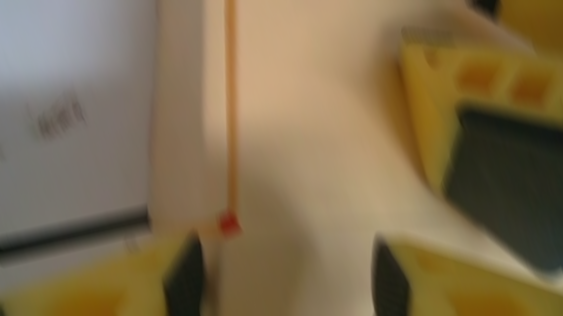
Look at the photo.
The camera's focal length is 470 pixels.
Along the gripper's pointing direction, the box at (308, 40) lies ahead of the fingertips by 1.8 inches.
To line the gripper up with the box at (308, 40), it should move 0.2 inches to the right and 1.2 inches up.
